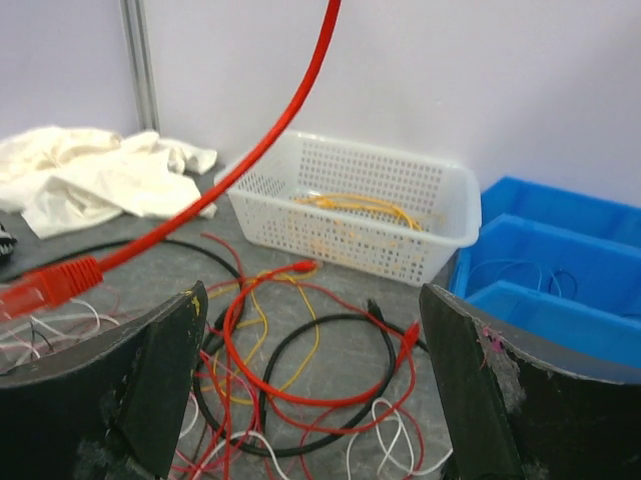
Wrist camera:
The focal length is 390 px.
Tell me the sideways offset of the blue bin at pixel (593, 332) relative to the end effector. In inches, please.
Answer:
10.2 inches to the right
How far in the gripper's pointing direction does the blue bin at pixel (593, 332) lie beyond the fingertips (inches)?
Answer:
3.4 inches
